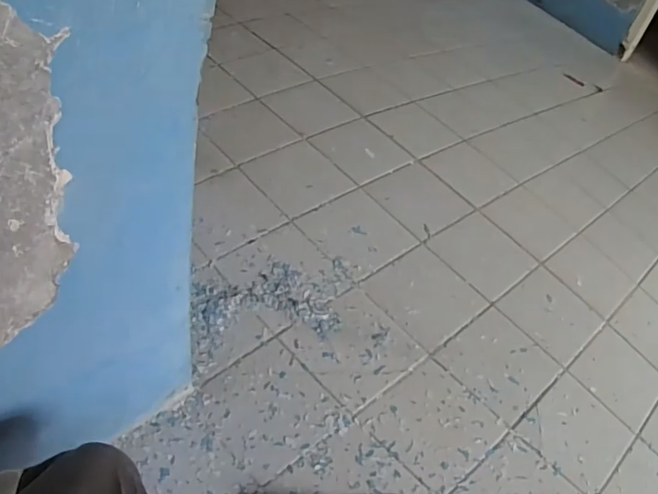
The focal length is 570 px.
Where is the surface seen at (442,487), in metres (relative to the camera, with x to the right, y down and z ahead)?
(0.175, 0.385, 0.846)

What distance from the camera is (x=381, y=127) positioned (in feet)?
4.876

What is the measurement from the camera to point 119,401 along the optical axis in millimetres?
791

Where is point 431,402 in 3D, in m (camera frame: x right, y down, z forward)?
(0.176, 0.271, 0.956)

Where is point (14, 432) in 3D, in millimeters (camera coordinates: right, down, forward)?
(-426, 229, 644)

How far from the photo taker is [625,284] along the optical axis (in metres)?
1.277

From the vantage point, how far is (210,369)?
94.9cm

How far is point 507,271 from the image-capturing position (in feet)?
4.027

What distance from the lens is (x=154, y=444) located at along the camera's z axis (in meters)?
0.837

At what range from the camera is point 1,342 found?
534 mm

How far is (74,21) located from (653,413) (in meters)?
1.205

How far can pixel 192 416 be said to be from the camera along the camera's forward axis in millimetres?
882

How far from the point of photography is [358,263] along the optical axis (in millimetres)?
1157
